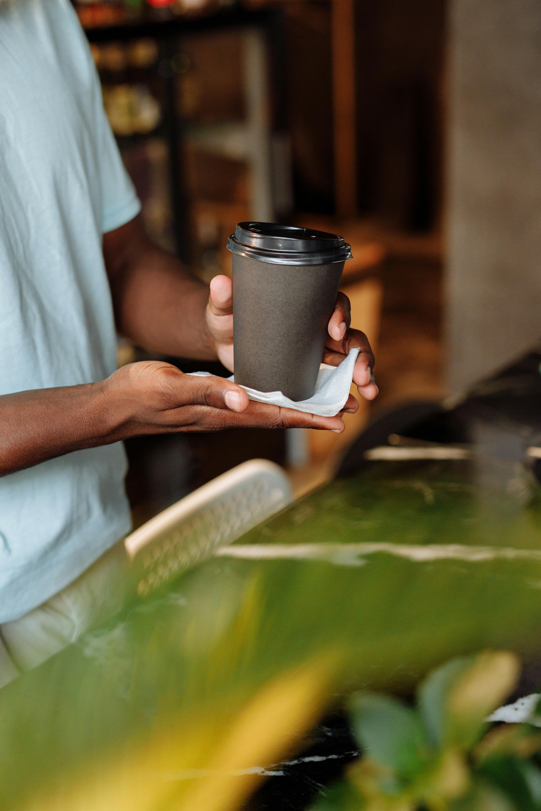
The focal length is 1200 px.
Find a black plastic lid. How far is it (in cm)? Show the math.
Pixel: (287, 243)
Edges: (229, 238), (350, 251)
Span in the image = sqrt((350 - 229)^2 + (251 - 238)^2) = 122 px
True span: about 8.7 cm
Distance = focal length * true span / span in the image = 1200 * 8.7 / 122 = 85.6 cm
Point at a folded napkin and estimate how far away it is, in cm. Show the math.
Pixel: (322, 395)
Edges: (192, 374), (349, 385)
Span in the image = sqrt((349 - 192)^2 + (385 - 374)^2) = 157 px
True span: about 12.3 cm
Distance = focal length * true span / span in the image = 1200 * 12.3 / 157 = 94.0 cm
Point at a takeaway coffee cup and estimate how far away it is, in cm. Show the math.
Pixel: (282, 303)
Edges: (274, 391), (289, 225)
Span in the image = sqrt((289 - 274)^2 + (391 - 225)^2) = 167 px
True span: about 12.4 cm
Distance = focal length * true span / span in the image = 1200 * 12.4 / 167 = 89.1 cm
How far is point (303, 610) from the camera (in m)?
0.88
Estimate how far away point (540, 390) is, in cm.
141.6
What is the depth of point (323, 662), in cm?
83.5
